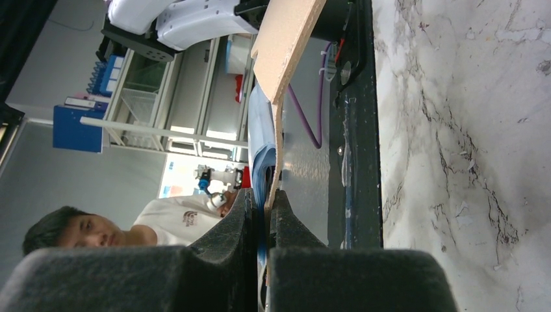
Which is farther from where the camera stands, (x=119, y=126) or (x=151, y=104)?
(x=151, y=104)

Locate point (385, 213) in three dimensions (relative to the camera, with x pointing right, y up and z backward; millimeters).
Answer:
(94, -48, -244)

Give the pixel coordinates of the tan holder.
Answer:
(286,38)

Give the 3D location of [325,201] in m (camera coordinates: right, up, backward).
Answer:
(0.068, -0.061, -0.394)

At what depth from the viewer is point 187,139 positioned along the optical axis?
2.130 m

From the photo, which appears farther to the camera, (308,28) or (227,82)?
(227,82)

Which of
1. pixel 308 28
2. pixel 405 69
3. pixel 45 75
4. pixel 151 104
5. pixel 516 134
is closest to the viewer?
pixel 308 28

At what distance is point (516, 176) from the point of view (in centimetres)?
13.4

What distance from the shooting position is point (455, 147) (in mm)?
175

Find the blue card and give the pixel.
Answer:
[260,130]

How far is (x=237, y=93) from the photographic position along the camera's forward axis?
252.4 centimetres

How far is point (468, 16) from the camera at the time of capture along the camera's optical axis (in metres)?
0.178

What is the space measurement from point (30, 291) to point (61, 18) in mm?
3340

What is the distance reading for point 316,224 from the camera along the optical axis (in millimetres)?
420

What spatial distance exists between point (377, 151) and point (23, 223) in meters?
2.948

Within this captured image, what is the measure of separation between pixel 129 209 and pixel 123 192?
16.0 cm

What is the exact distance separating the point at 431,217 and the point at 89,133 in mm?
2242

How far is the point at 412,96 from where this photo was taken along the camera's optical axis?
0.229 m

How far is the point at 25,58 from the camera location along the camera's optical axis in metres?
2.344
